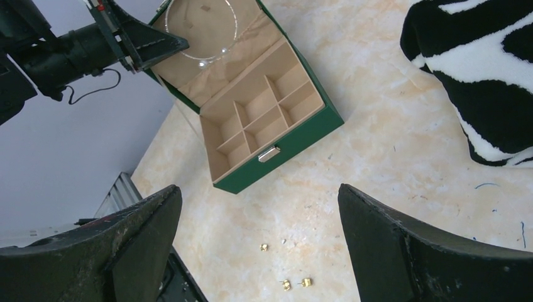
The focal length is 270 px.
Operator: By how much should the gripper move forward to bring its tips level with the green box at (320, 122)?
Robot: 21.0 cm ahead.
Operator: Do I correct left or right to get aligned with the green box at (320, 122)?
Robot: My answer: right.
